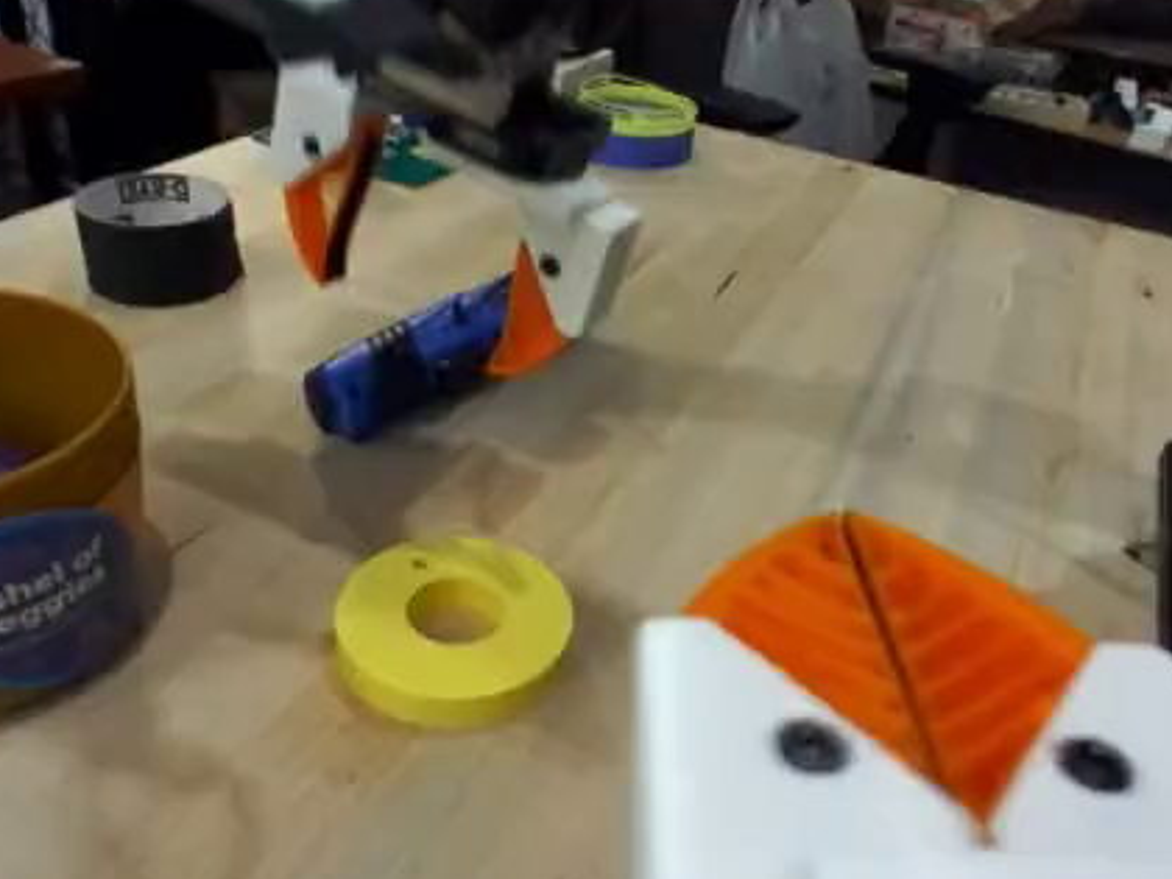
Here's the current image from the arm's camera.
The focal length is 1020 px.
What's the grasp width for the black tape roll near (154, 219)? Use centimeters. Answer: 8.2 cm
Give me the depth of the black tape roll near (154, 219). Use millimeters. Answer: 583 mm
